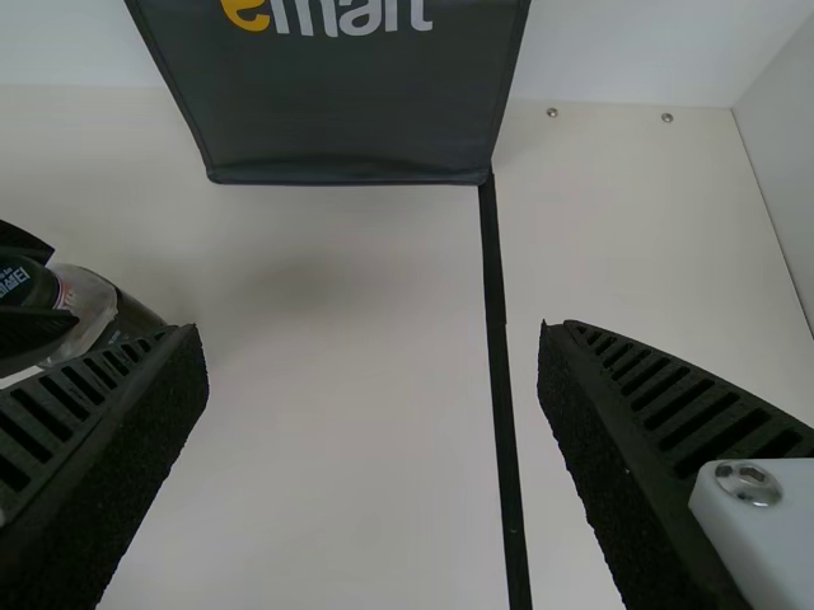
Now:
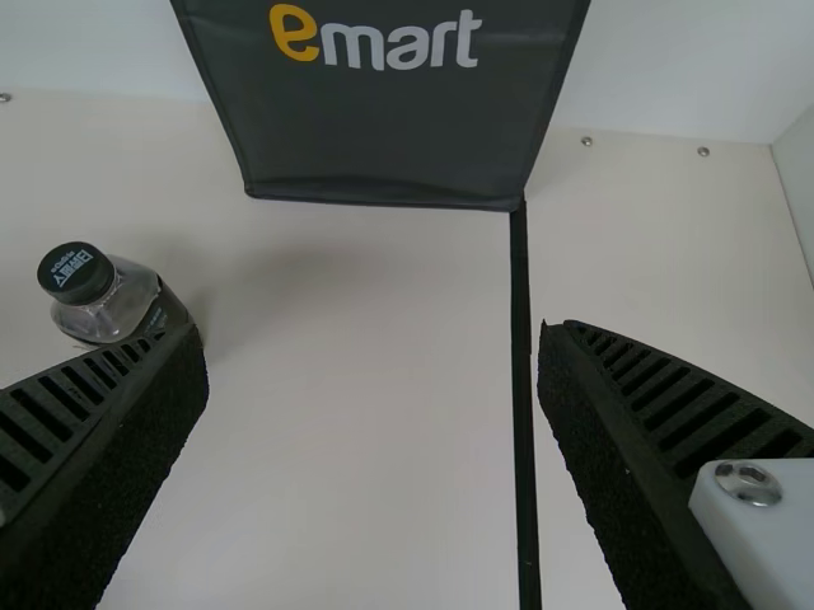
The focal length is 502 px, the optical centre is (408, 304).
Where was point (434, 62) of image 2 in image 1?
[388, 27]
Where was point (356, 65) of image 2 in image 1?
[309, 32]
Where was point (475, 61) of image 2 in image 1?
[430, 24]
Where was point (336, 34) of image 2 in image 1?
[285, 0]
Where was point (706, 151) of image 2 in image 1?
[670, 118]
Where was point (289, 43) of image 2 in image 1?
[238, 12]
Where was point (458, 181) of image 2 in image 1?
[423, 154]
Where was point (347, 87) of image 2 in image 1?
[302, 57]
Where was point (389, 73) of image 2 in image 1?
[344, 39]
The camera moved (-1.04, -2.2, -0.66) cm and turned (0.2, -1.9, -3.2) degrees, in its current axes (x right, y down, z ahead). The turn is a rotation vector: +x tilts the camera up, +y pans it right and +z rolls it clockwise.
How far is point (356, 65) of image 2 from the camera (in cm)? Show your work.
In image 1: (309, 32)
Lens distortion: small
With the camera's turn undone = (309, 32) rotated by (-0.2, 1.9, 3.2) degrees = (341, 31)
Disparity in y = 31 - 65 = -34 px
Pixels from centre = 31 - 304 = -273 px
Depth = (focal length * move down - pixels from centre * move ahead) / disparity = (502 * (-2.2) - (-273) * (-0.66)) / (-34) = (-1104.4 - 180.18) / (-34) = -1284.58 / (-34) = 37.8 cm
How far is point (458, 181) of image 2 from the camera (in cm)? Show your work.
In image 1: (423, 154)
Lens distortion: small
With the camera's turn undone = (423, 154) rotated by (-0.2, 1.9, 3.2) degrees = (448, 157)
Disparity in y = 157 - 181 = -24 px
Pixels from centre = 157 - 304 = -147 px
Depth = (focal length * move down - pixels from centre * move ahead) / disparity = (502 * (-2.2) - (-147) * (-0.66)) / (-24) = (-1104.4 - 97.02) / (-24) = -1201.42 / (-24) = 50.1 cm
